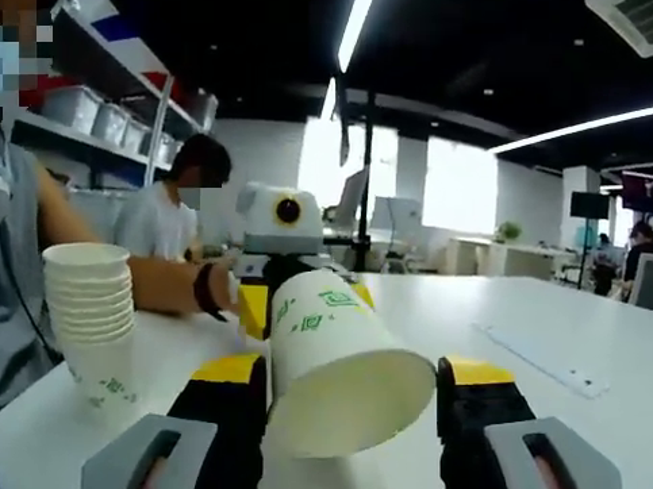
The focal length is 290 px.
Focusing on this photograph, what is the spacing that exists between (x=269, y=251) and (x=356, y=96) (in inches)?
173.81

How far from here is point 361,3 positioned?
1.581 m

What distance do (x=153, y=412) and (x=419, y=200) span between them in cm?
535.6

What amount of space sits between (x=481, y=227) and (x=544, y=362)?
18.547ft

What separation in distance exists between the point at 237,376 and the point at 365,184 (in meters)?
0.908

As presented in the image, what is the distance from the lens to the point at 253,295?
179 mm

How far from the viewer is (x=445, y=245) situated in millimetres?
5116

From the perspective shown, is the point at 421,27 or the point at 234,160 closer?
the point at 421,27

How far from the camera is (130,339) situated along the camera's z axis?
0.513 feet

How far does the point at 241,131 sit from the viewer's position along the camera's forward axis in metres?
4.924

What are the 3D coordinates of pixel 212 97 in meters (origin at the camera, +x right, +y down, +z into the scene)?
(-1.493, -1.860, 3.141)

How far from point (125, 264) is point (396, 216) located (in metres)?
4.971

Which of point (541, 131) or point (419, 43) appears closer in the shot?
point (419, 43)

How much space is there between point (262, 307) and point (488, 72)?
384.5 centimetres

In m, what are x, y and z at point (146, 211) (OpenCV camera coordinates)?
(-0.645, -0.110, 0.876)

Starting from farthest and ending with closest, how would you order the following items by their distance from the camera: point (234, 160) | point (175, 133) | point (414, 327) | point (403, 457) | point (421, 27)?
point (234, 160) → point (175, 133) → point (421, 27) → point (414, 327) → point (403, 457)

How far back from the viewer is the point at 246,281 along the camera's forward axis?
199mm

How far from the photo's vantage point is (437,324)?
1.521ft

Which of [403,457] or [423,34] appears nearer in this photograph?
[403,457]

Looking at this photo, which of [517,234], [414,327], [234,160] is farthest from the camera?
[234,160]

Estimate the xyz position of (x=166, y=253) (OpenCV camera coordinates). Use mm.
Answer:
(-610, 39, 976)

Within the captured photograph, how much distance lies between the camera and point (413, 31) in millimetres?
2285

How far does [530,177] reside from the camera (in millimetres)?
5127
